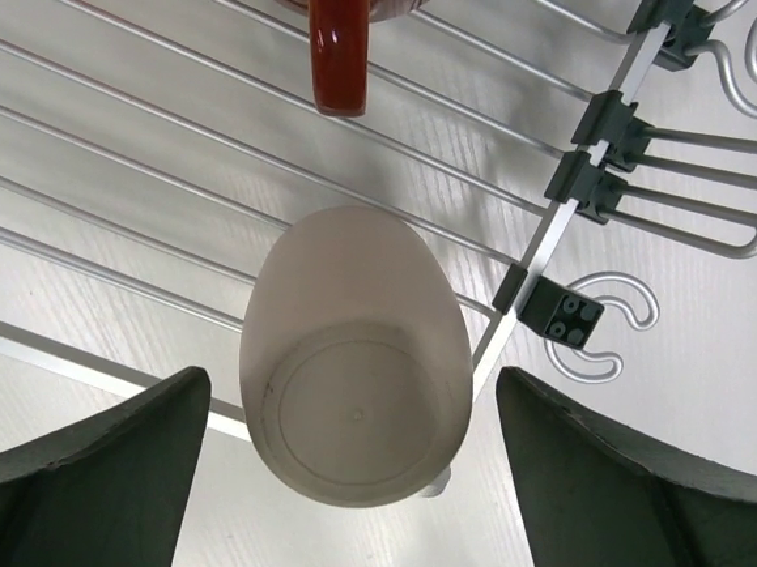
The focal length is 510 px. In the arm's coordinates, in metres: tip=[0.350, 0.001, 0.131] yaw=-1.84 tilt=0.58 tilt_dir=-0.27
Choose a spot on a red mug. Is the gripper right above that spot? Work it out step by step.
Red mug: pixel (340, 12)
Going straight down, the gripper lands at: (351, 374)
Offset right in the picture ≈ -0.004 m
Offset up in the picture ≈ 0.100 m
Picture right, in the arm's axes = (cos(yaw), sin(yaw)) = (cos(-1.84), sin(-1.84)) = (-0.266, -0.964)
Picture up, in the arm's axes = (-sin(yaw), cos(yaw)) = (0.964, -0.266)
Move = offset right × picture right + offset up × picture up = -0.004 × (-0.266, -0.964) + 0.100 × (0.964, -0.266) = (0.097, -0.023) m
Goal = tip + move = (0.350, 0.001) + (0.097, -0.023) = (0.447, -0.022) m
Distance to move = √(0.097² + (-0.023)²) = 0.100 m
Lined up (within 0.02 m)? 0.100 ≥ 0.02, so no
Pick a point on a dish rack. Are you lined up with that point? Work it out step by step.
Dish rack: pixel (668, 33)
Going straight down, the gripper lands at: (351, 374)
Offset right in the picture ≈ 0.110 m
Offset up in the picture ≈ 0.103 m
Picture right, in the arm's axes = (cos(yaw), sin(yaw)) = (cos(-1.84), sin(-1.84)) = (-0.266, -0.964)
Picture up, in the arm's axes = (-sin(yaw), cos(yaw)) = (0.964, -0.266)
Move = offset right × picture right + offset up × picture up = 0.110 × (-0.266, -0.964) + 0.103 × (0.964, -0.266) = (0.070, -0.133) m
Goal = tip + move = (0.350, 0.001) + (0.070, -0.133) = (0.420, -0.132) m
Distance to move = √(0.070² + (-0.133)²) = 0.150 m
Lined up (within 0.02 m)? 0.150 ≥ 0.02, so no
